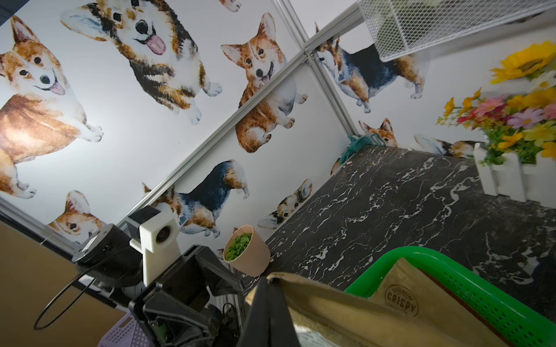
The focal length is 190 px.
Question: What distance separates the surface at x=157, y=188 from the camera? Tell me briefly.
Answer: Roughly 668 mm from the viewpoint.

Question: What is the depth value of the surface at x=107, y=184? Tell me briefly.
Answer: It's about 641 mm away.

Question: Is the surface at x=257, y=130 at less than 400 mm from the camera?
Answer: No

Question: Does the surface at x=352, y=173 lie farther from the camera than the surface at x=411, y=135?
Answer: Yes

